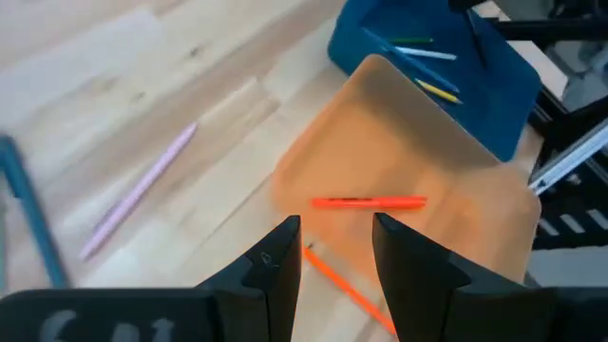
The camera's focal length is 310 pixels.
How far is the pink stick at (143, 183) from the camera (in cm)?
25.2
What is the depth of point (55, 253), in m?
0.226
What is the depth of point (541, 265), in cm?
153.2
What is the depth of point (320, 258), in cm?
29.9
